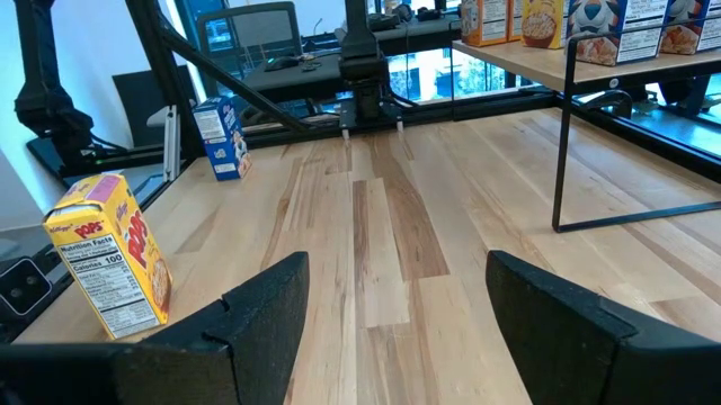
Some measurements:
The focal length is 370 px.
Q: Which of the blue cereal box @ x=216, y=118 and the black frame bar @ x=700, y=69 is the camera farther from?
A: The blue cereal box is more distant.
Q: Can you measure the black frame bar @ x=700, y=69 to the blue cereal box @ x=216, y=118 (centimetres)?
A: The distance is about 56.5 centimetres.
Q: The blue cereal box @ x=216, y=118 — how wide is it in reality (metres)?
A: Best guess: 0.064 metres.
